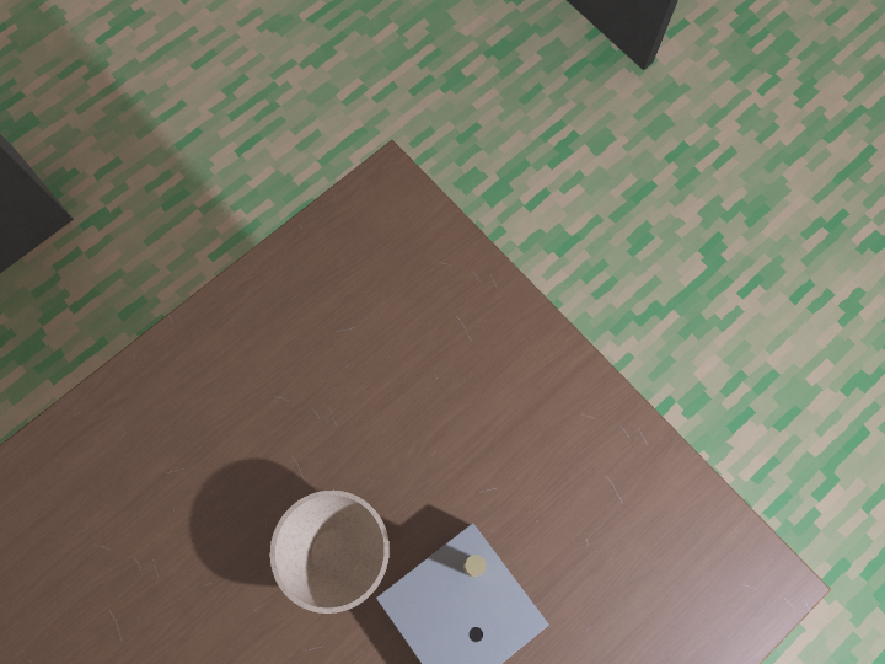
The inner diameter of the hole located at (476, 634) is 1.4cm.
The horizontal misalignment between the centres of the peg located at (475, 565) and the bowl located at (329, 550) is 13.7cm.
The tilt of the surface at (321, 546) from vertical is 89 degrees.
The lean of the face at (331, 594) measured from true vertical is 30 degrees.
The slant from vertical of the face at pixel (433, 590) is 90 degrees.
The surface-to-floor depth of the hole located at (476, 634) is 1.5cm.
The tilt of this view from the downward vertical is 17 degrees.
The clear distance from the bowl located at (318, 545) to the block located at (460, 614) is 1.1cm.
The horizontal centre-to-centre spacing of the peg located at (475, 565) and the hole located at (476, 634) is 6.1cm.
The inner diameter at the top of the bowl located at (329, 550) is 10.3cm.
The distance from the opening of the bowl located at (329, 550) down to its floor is 5.1cm.
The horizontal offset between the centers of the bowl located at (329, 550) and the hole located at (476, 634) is 15.8cm.
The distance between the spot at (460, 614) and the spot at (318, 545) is 15.9cm.
